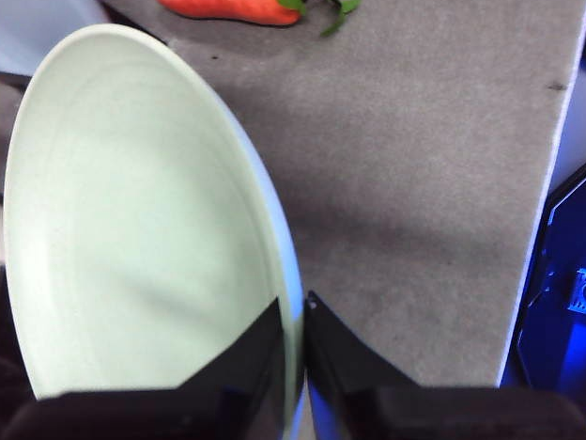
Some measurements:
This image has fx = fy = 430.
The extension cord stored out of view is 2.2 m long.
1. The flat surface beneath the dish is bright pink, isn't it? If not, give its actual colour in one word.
Grey
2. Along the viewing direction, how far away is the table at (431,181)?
26.6 cm.
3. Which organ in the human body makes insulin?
The pancreas
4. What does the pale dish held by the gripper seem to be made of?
Smooth plastic, it seems
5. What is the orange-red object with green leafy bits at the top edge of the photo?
It looks like a carrot, probably a toy one.
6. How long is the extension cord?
2.2 m
